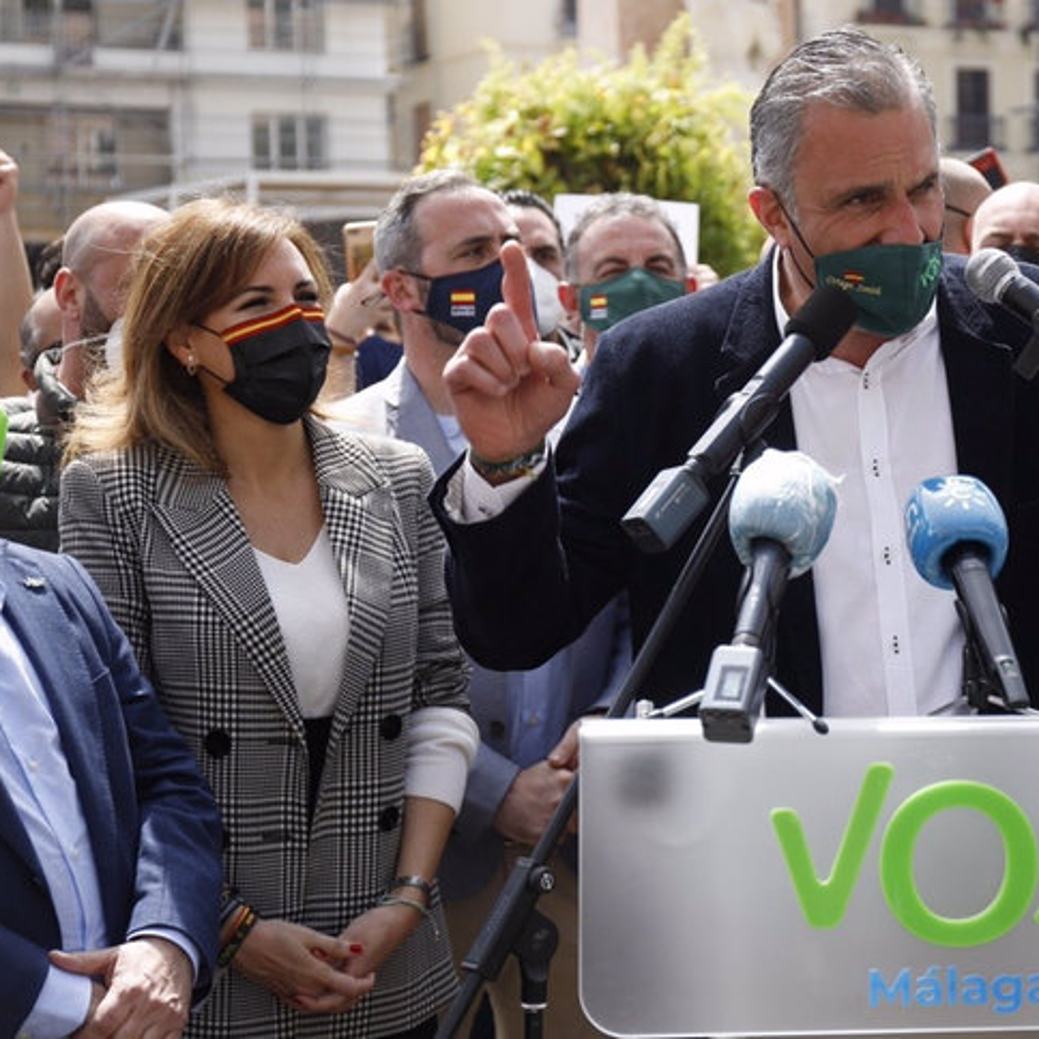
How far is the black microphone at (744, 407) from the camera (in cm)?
240.6
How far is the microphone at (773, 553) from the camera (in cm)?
225.4
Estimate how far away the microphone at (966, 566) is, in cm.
235.4
